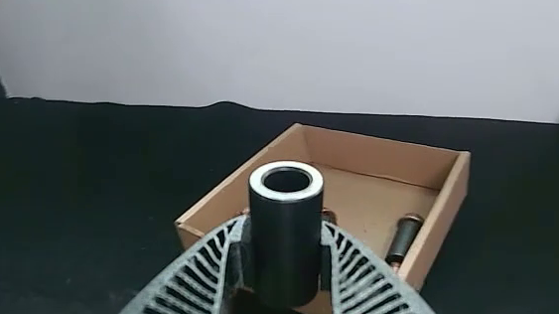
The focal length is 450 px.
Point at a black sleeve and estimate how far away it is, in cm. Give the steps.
Location: (285, 224)
Endpoints: (286, 161), (286, 307)
Span in pixels = 307 - 161 = 146 px
Real span ≈ 4.1 cm
Distance = focal length × real span / span in pixels = 450 × 4.1 / 146 = 12.6 cm
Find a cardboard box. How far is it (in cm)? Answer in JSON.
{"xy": [441, 196], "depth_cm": 29.9}
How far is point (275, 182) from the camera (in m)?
0.129
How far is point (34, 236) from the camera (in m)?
0.383
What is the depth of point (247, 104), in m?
0.538
